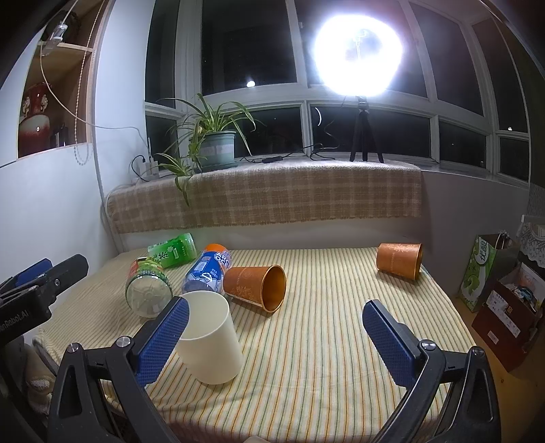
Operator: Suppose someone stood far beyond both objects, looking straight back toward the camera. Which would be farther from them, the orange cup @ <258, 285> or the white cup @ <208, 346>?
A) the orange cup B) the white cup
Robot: B)
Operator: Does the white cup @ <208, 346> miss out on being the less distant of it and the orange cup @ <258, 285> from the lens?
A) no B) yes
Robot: A)
